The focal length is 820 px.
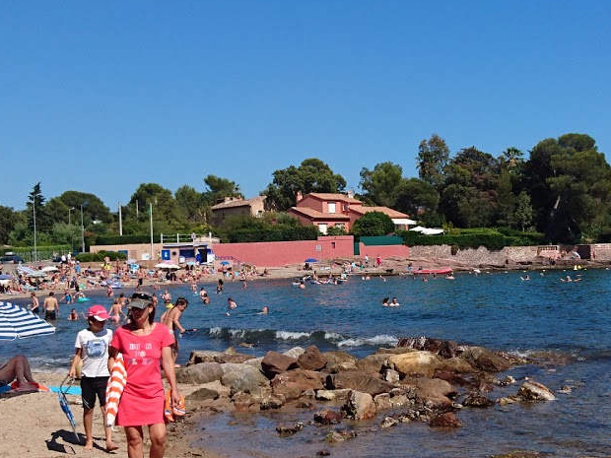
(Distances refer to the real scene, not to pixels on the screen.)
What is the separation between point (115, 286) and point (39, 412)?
42.9 m

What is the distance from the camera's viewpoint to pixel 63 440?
10.2 metres

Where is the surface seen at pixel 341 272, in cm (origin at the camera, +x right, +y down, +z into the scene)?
(313, 374, 6920)

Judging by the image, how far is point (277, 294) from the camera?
173 feet

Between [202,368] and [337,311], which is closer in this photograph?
[202,368]

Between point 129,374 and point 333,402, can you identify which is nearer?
point 129,374

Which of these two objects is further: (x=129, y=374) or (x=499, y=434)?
(x=499, y=434)

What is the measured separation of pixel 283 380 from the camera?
16.2 meters

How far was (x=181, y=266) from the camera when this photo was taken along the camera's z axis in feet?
226

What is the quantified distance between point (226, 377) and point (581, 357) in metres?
10.0

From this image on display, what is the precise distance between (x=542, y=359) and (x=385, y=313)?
57.7ft

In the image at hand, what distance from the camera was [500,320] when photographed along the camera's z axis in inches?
1293

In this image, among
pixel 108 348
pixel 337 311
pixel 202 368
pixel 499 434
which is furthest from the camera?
pixel 337 311

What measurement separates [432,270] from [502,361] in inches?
2190

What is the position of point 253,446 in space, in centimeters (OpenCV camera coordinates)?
(-74, 317, 1186)

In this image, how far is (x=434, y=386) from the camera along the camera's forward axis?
15.4 metres

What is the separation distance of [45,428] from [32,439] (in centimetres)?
82

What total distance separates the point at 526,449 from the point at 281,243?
6491 cm

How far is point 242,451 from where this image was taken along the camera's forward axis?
37.8ft

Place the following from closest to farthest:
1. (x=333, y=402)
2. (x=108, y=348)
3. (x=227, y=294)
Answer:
(x=108, y=348), (x=333, y=402), (x=227, y=294)

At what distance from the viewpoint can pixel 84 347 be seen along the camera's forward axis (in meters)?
9.61

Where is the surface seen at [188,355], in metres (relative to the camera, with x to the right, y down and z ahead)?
(-3.37, 3.70, 23.95)

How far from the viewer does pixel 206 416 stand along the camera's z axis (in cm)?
1470
